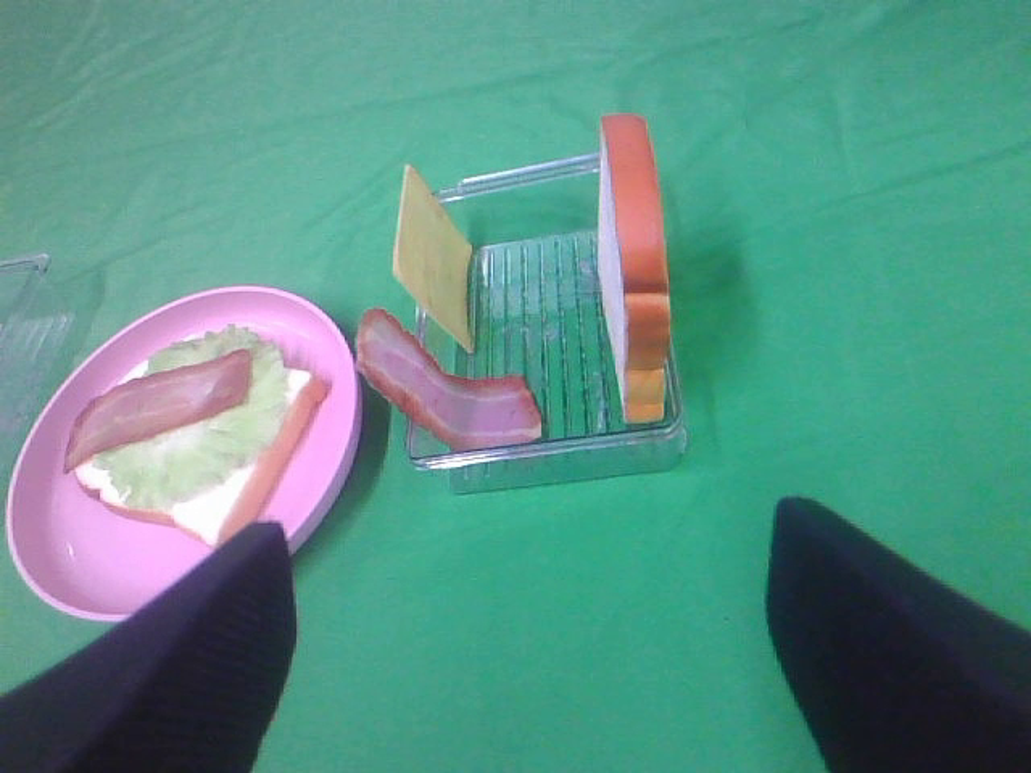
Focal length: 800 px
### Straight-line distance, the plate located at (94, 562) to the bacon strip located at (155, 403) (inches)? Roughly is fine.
The distance of the plate located at (94, 562) from the bacon strip located at (155, 403) is about 4 inches.

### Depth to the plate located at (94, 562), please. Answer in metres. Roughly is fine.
From the viewpoint of this photo, the plate located at (94, 562) is 0.44 metres away.

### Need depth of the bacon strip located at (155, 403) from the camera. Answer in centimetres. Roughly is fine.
The estimated depth of the bacon strip located at (155, 403) from the camera is 47 centimetres.

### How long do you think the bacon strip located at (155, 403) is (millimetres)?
The longest visible dimension of the bacon strip located at (155, 403) is 122 millimetres.

